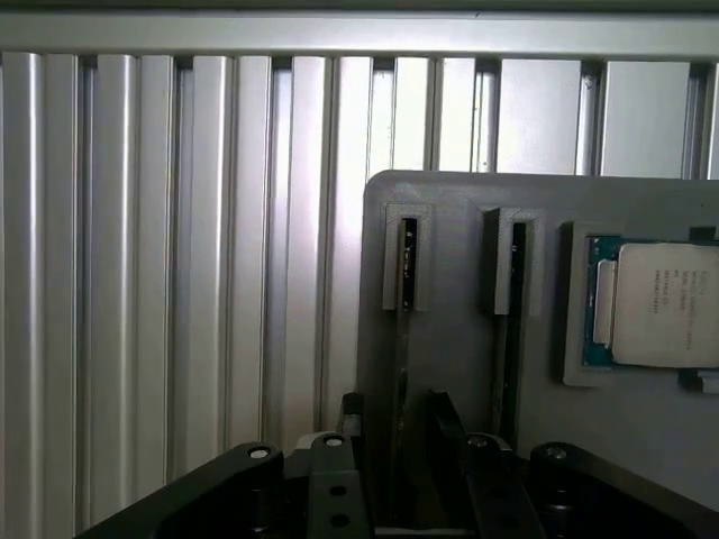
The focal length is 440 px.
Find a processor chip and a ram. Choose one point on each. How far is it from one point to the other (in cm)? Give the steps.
Processor chip: pixel (662, 303), depth ≈ 14.9 cm
Ram: pixel (407, 264), depth ≈ 14.5 cm
Offset in the image plane ≈ 8.8 cm
Depth offset = 14.9 − 14.5 = 0.4 cm
Total distance = √(offset in the image plane² + depth offset²) = √(8.8² + 0.4²) = 8.8 cm
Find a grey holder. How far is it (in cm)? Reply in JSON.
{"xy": [451, 370], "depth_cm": 16.7}
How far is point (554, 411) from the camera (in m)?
0.166
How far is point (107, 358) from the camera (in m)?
0.182
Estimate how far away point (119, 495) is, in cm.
18.4
